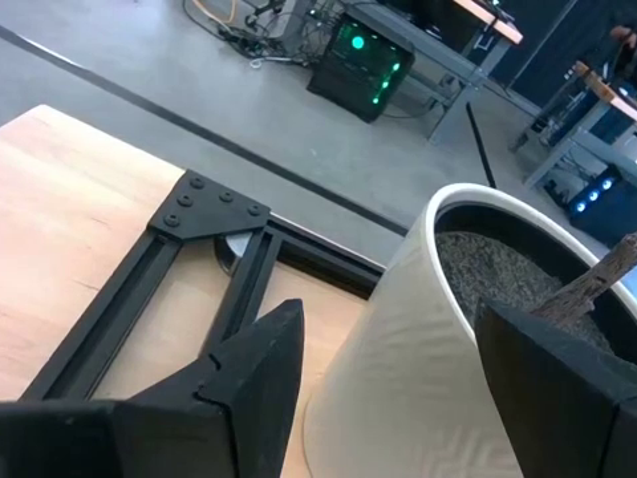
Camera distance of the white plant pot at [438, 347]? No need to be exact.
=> Approximately 126 millimetres
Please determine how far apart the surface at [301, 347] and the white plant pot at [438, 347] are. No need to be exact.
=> Approximately 48 millimetres
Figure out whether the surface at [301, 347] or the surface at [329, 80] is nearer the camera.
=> The surface at [301, 347]
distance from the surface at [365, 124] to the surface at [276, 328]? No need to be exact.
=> Approximately 2772 millimetres
